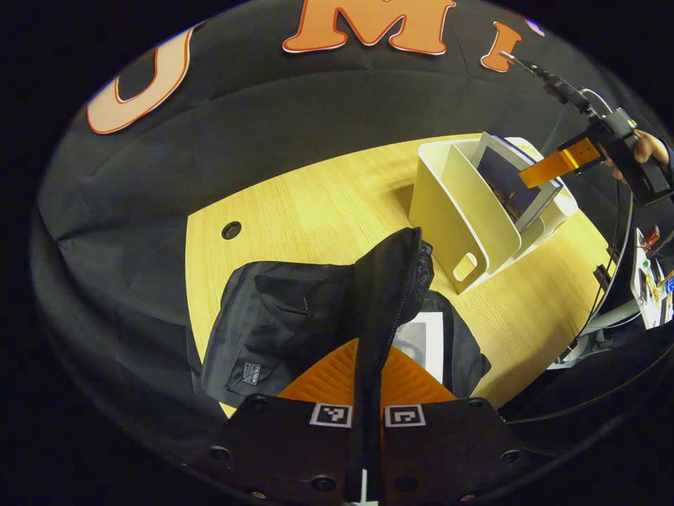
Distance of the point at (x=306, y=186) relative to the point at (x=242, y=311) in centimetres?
About 37.7 cm
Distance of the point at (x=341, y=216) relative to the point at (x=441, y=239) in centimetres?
About 22.3 cm
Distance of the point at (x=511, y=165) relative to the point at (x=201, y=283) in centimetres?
About 66.1 cm
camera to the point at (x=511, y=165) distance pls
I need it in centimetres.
About 25.8 cm
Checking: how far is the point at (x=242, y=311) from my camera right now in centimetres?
About 34.3 cm
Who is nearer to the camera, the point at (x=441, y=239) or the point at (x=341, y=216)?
The point at (x=441, y=239)
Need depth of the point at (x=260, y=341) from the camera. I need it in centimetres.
About 31.9 cm
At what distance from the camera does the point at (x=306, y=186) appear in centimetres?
About 55.4 cm
